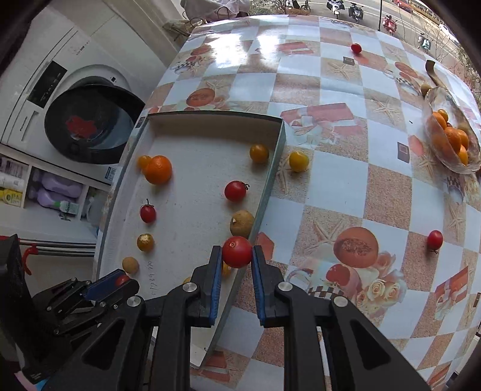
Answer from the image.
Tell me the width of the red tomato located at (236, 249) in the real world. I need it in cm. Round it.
About 2 cm
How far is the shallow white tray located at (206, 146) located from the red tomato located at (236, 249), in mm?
About 160 mm
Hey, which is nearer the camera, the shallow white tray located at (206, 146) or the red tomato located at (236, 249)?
The red tomato
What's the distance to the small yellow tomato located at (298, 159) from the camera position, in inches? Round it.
About 7 in
